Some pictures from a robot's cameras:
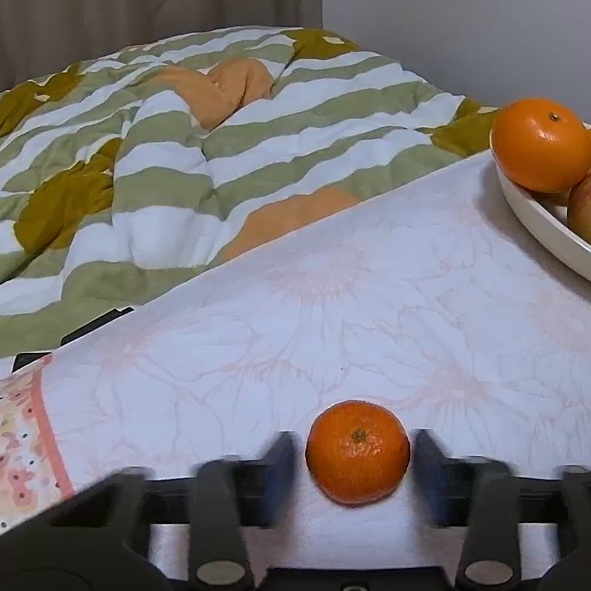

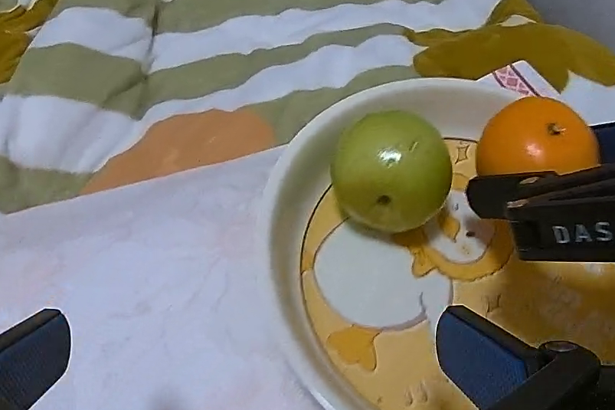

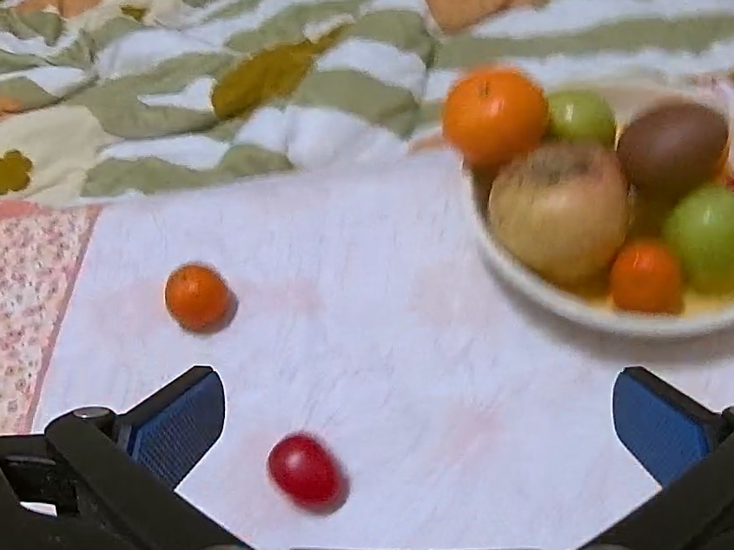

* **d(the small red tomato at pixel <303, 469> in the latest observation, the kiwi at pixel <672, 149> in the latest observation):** 22.8 centimetres
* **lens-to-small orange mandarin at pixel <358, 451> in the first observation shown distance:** 14.3 centimetres
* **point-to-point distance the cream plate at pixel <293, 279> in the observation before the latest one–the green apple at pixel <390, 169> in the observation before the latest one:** 6.1 centimetres
